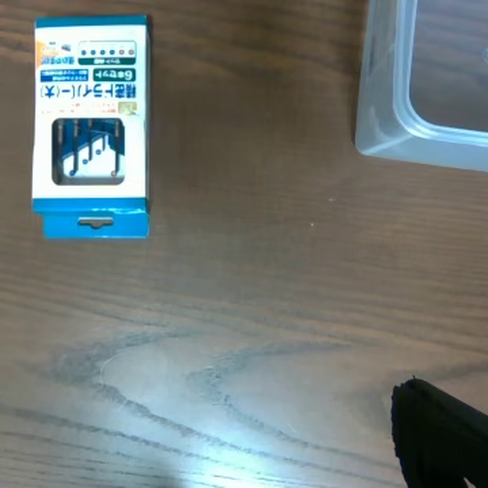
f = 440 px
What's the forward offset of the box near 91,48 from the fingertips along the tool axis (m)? about 0.249 meters
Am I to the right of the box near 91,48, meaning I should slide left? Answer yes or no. yes
